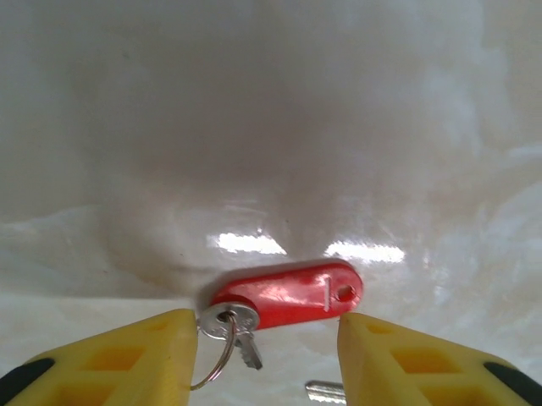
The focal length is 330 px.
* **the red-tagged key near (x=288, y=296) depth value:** 10.3 cm
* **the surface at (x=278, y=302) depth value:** 10.3 cm
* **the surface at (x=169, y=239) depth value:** 9.1 cm
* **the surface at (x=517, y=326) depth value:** 13.5 cm
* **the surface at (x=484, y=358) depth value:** 6.5 cm
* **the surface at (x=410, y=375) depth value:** 6.0 cm
